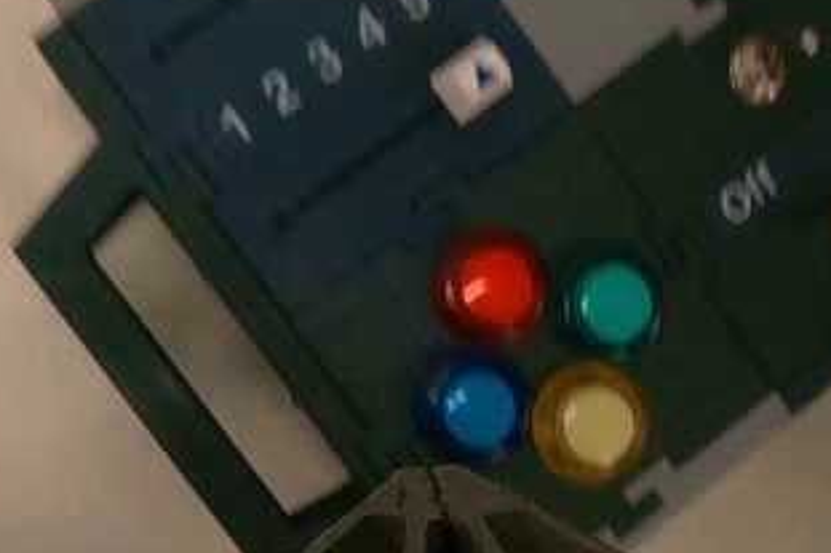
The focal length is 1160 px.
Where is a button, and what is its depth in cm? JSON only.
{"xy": [492, 268], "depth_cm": 30.9}
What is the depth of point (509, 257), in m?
0.31
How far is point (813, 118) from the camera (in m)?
0.33
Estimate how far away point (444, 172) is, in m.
0.32
